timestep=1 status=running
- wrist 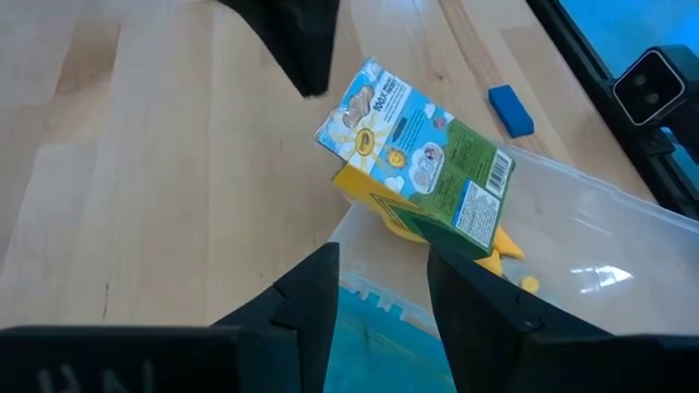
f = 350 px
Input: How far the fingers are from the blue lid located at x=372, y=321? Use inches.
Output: 4.4 inches.
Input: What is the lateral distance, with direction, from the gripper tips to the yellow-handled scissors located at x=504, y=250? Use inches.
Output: Right 3.5 inches.
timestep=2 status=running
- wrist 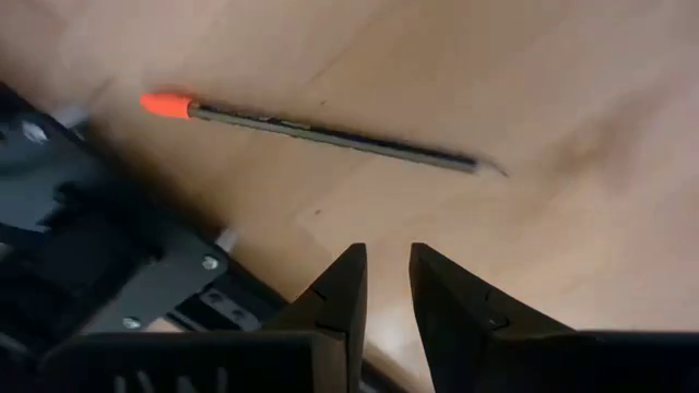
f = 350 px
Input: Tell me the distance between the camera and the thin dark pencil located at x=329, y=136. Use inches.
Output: 7.1 inches.
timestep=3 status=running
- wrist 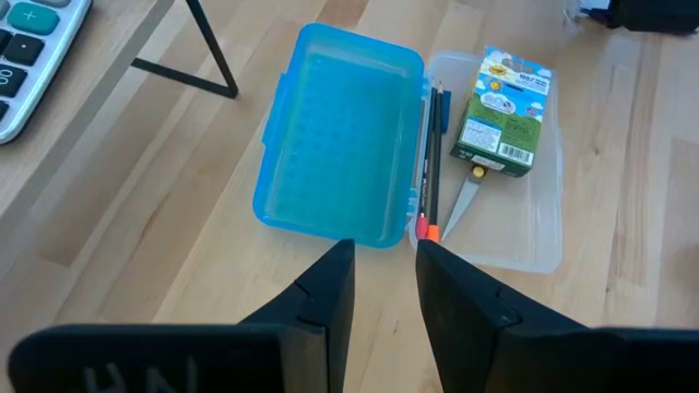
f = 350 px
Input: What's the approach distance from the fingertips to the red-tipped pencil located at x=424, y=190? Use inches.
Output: 9.0 inches.
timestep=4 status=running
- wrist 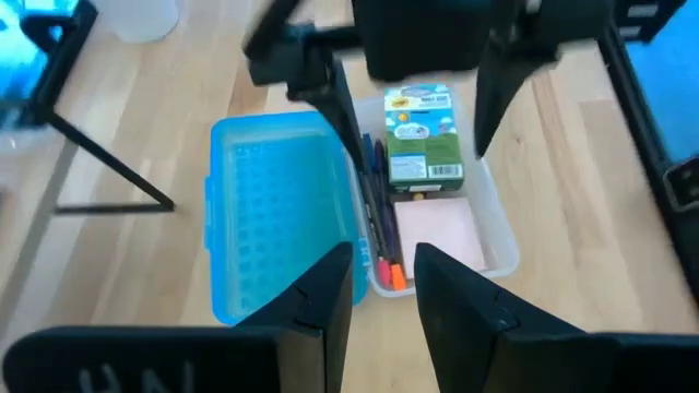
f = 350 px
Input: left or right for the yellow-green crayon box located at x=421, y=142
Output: Right.
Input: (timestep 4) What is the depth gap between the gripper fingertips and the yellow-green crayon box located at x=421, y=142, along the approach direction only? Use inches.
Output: 10.2 inches.
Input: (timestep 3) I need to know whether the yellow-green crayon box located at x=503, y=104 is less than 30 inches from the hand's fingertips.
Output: Yep.
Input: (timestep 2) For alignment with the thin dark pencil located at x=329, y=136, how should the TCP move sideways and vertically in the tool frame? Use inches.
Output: Left 0.9 inches; up 1.0 inches.
